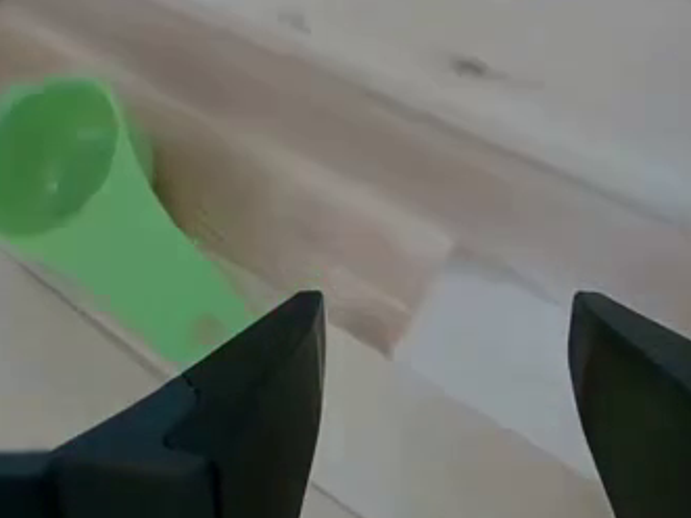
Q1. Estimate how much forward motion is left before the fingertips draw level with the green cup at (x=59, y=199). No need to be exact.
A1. 6 inches or so.

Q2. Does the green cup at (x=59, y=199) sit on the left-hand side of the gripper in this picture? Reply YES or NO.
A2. YES.

